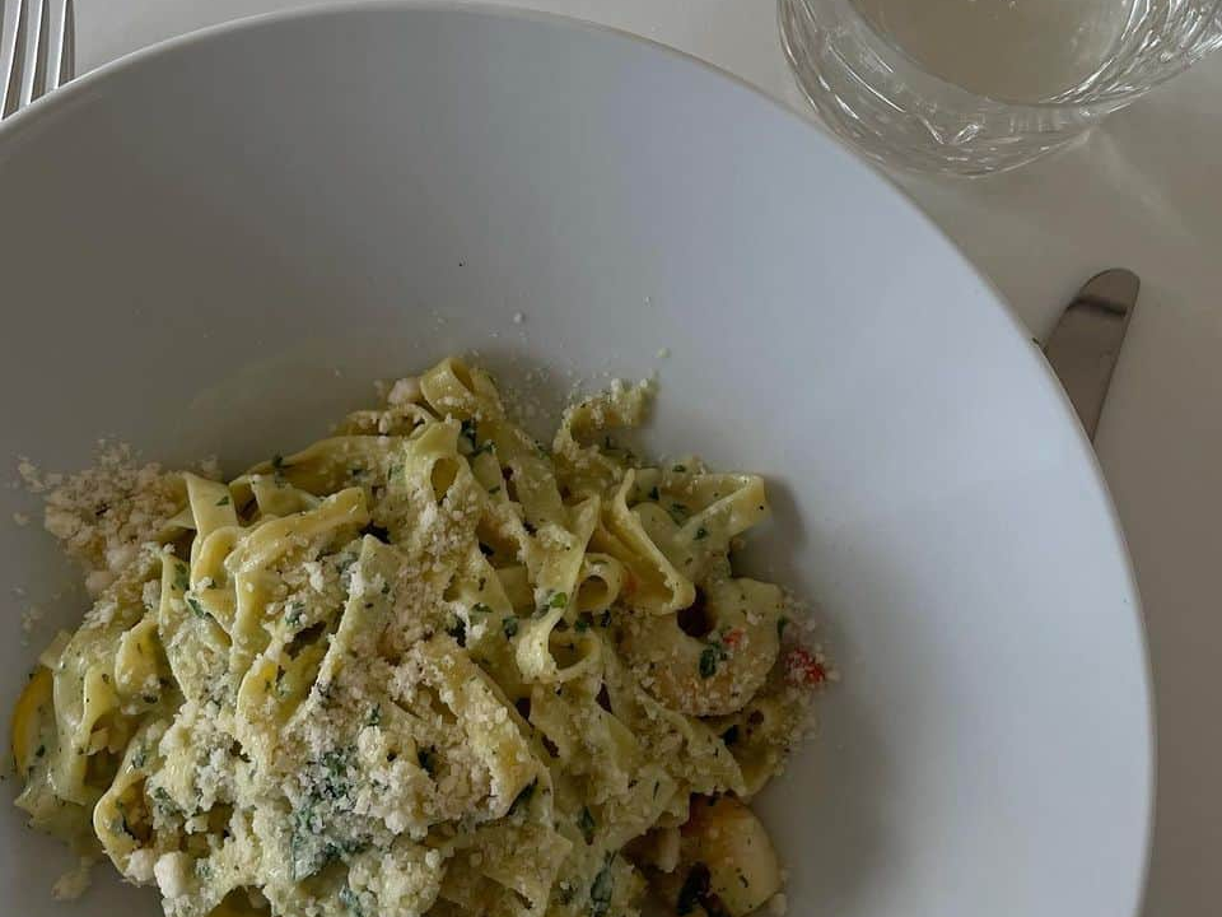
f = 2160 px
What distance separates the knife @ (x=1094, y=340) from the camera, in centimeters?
approx. 47.2 cm

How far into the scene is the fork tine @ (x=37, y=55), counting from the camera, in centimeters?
approx. 47.9 cm

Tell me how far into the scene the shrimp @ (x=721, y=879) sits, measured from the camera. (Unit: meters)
approx. 0.438 m

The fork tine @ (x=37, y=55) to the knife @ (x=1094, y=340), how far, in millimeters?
approx. 242 mm

